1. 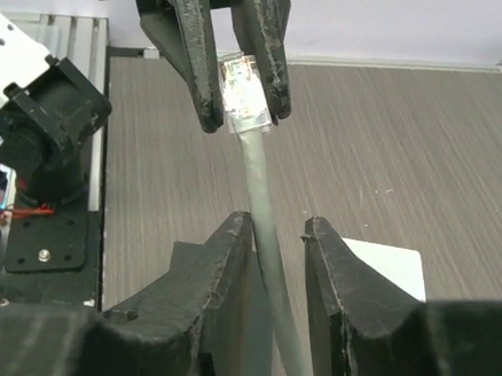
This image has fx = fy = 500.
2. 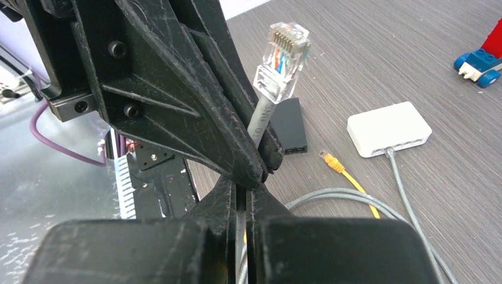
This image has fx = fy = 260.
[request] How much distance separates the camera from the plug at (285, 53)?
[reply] 7.7 cm
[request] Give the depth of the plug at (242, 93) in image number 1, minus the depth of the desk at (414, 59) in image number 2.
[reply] -33.9 cm
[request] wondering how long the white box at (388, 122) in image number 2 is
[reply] 10.9 cm
